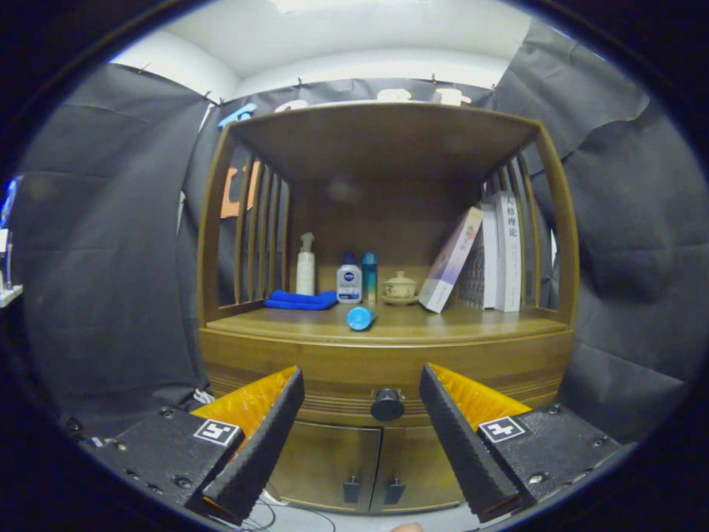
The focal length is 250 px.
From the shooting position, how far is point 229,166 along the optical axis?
13.48 inches

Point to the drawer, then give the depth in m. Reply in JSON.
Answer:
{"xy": [325, 376], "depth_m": 0.268}

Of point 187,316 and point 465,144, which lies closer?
point 465,144

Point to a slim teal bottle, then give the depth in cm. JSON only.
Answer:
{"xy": [369, 275], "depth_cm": 60.7}

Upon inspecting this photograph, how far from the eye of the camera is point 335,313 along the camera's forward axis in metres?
0.45

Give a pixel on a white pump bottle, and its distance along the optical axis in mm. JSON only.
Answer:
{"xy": [305, 264], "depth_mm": 599}

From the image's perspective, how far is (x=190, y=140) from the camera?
854 mm

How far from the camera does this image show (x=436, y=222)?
612mm

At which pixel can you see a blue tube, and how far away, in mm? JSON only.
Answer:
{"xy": [360, 318], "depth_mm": 305}

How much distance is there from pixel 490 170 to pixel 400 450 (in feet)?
2.19

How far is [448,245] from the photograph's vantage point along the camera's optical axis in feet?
1.65

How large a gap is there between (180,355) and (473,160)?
1.40 meters

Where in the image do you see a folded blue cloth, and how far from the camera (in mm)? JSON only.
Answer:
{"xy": [300, 300], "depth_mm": 492}

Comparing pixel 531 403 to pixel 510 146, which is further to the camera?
pixel 510 146

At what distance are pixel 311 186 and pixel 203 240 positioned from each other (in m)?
0.42

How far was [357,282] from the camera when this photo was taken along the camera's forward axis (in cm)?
58.9

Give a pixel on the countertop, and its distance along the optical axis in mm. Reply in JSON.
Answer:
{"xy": [477, 321], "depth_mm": 340}

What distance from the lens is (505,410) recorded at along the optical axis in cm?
7.3

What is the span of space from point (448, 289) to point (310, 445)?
15.16 inches

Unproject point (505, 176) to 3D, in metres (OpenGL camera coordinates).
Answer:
(0.334, 0.233, -0.435)

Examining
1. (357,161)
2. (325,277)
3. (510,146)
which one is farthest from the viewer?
(325,277)

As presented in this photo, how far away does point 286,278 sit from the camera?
0.64 m

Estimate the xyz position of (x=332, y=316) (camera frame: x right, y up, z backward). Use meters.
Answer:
(-0.040, -0.102, -0.425)
